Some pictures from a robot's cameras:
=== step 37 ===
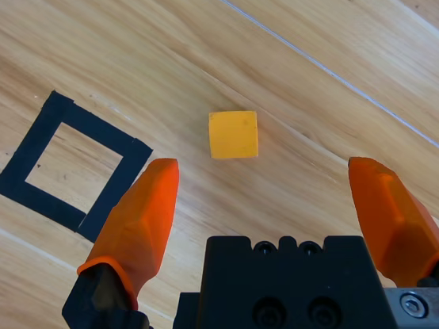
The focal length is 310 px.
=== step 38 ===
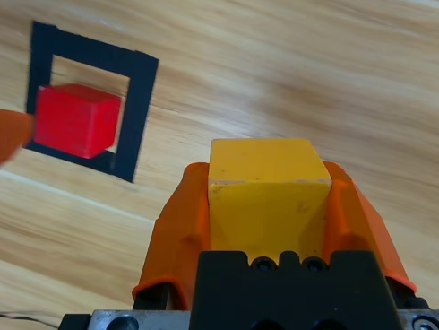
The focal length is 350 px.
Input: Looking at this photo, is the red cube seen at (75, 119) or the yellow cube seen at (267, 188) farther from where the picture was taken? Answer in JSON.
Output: {"estimate": "red cube"}
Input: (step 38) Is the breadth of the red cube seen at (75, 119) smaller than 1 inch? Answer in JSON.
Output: {"estimate": false}
